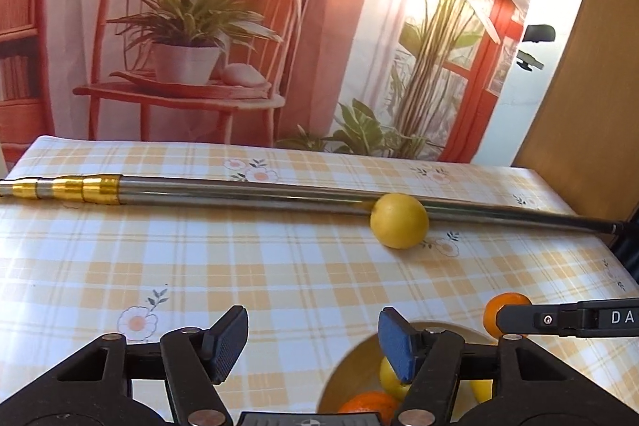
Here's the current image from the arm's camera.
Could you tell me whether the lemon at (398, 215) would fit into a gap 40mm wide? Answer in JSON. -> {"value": false}
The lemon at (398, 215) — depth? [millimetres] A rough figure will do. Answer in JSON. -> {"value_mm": 331}
